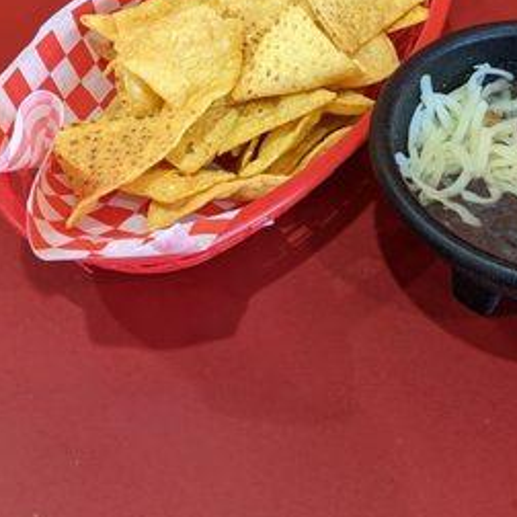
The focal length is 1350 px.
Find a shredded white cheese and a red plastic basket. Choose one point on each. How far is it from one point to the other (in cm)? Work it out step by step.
Shredded white cheese: at (476, 144), depth ≈ 54.8 cm
Red plastic basket: at (294, 187), depth ≈ 54.4 cm
Difference in the image plane ≈ 7.6 cm
Depth difference = 54.8 − 54.4 = 0.4 cm
Total distance = √(difference in the image plane² + depth difference²) = √(7.6² + 0.4²) = 7.6 cm
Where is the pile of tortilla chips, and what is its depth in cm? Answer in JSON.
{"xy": [239, 76], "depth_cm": 58.6}
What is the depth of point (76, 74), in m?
0.62
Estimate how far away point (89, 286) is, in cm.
57.3
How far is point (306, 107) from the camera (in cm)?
57.2
